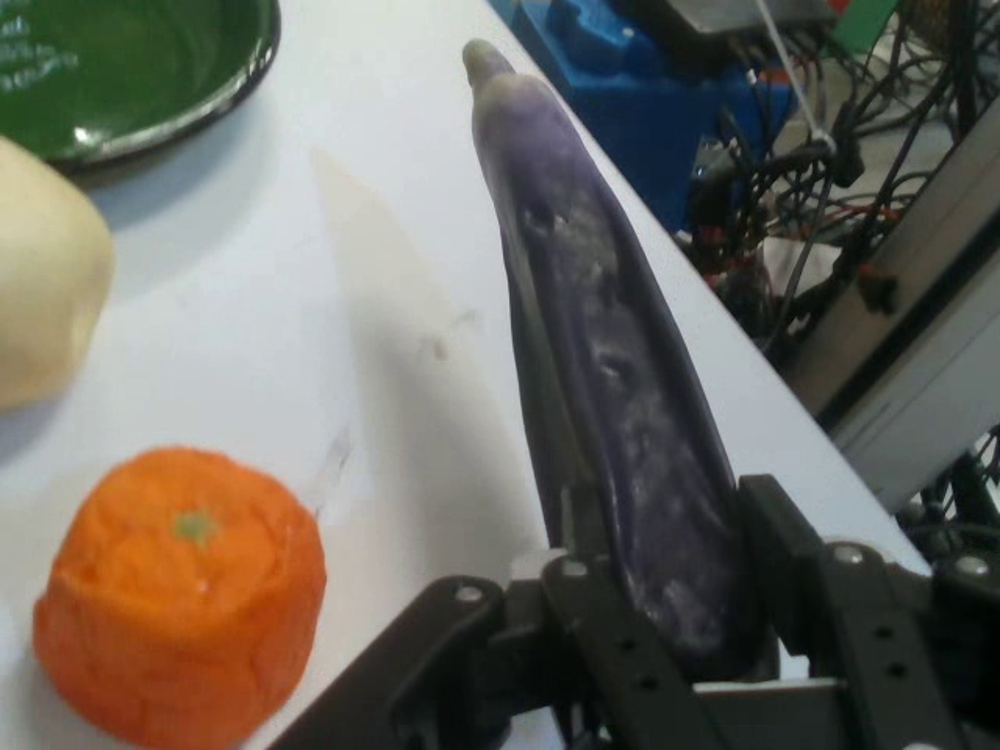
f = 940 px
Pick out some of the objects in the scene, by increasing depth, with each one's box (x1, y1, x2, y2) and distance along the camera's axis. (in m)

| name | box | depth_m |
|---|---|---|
| orange fruit | [33, 448, 327, 750] | 0.189 |
| beige round vegetable | [0, 138, 114, 409] | 0.233 |
| green plate | [0, 0, 280, 172] | 0.354 |
| blue plastic bin | [512, 0, 791, 231] | 0.997 |

